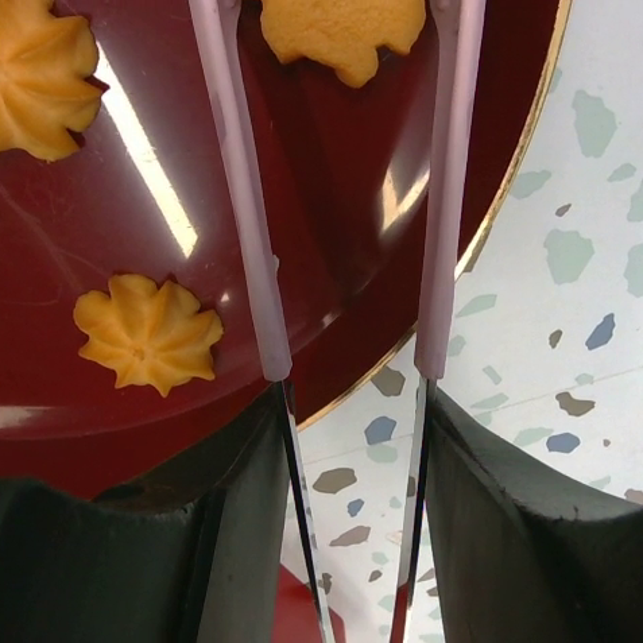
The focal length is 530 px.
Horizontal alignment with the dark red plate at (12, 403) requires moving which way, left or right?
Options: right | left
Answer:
left
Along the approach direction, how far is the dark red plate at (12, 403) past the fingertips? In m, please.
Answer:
0.013 m
